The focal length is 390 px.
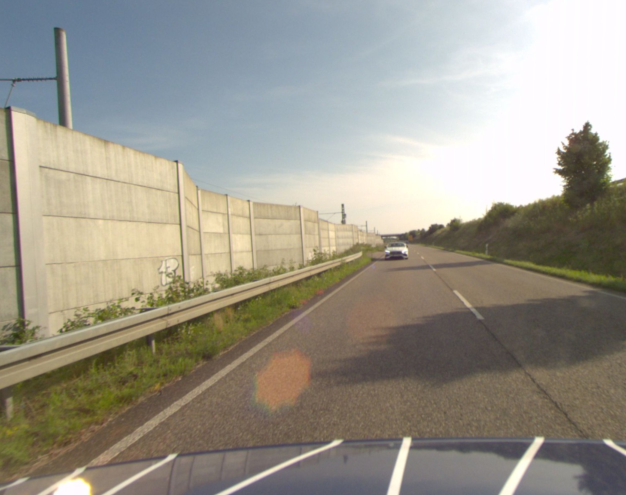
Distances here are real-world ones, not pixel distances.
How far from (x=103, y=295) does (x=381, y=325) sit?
7045 mm

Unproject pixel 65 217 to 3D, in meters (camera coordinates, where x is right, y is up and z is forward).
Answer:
(-5.12, 0.66, 10.13)

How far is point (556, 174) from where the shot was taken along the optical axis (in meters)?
26.7

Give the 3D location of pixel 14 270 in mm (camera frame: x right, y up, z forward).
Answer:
(-5381, -429, 9049)

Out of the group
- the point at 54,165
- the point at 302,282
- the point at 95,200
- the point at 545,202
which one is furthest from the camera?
the point at 545,202

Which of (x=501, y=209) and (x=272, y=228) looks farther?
(x=501, y=209)

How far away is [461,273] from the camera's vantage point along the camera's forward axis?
1673 cm

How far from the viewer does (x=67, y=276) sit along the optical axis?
397 inches

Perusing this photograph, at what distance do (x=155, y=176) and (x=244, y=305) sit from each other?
6468 millimetres

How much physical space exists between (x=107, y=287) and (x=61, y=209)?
210cm

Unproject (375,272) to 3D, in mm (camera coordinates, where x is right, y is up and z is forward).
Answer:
(3407, -1276, 19968)

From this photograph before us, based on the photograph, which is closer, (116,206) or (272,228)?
(116,206)

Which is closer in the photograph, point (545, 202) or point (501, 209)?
point (545, 202)

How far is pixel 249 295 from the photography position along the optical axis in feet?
29.2

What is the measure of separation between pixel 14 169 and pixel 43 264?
190 centimetres

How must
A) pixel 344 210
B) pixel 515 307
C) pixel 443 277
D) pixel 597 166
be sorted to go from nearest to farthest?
pixel 515 307
pixel 443 277
pixel 597 166
pixel 344 210

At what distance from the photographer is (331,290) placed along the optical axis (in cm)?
1359

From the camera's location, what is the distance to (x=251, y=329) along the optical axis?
7860 mm

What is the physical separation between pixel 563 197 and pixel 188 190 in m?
30.7

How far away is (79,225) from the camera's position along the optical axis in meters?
10.5

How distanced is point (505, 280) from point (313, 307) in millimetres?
7471

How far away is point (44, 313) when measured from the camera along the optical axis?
945 cm

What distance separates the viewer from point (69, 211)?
403 inches
